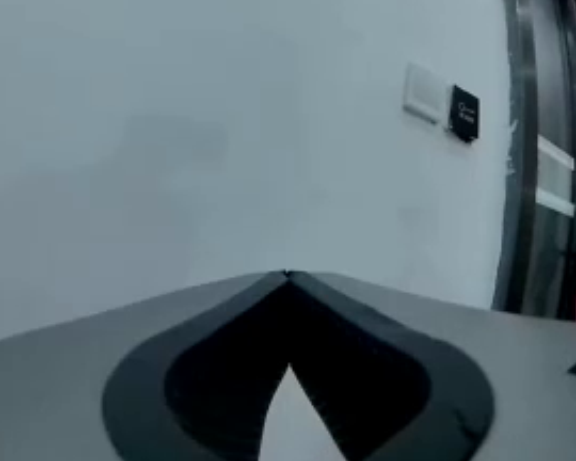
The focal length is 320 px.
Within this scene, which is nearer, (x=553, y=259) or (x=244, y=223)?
(x=244, y=223)

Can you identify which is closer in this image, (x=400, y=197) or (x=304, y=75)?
(x=304, y=75)

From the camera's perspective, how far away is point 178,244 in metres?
0.368

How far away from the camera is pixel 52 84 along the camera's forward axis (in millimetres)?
282

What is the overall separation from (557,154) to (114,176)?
140.3 cm

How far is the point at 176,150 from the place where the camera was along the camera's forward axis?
349 millimetres

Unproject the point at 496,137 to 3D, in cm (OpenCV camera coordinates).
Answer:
(41.8, -15.7, 56.4)

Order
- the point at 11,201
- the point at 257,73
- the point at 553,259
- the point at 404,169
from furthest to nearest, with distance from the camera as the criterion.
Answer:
the point at 553,259 > the point at 404,169 > the point at 257,73 > the point at 11,201

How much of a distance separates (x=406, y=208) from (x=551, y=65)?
118.4 cm

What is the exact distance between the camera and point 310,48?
390mm

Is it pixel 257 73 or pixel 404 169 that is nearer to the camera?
pixel 257 73

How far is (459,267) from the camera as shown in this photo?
1.800 feet

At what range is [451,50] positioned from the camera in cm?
49.6

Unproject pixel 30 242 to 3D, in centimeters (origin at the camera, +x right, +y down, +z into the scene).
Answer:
(-27.0, 3.3, 30.8)

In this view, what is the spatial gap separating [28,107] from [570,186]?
5.305 feet

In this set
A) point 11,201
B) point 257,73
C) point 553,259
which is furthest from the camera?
point 553,259

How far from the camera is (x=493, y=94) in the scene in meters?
0.553

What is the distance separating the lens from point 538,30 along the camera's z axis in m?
0.937

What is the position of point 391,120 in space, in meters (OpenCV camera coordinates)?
(0.159, -0.159, 0.458)

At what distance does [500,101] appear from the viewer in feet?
1.843

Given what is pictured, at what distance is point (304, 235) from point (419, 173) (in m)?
0.217

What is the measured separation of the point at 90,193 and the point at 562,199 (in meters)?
1.435

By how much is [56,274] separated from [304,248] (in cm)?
28.6
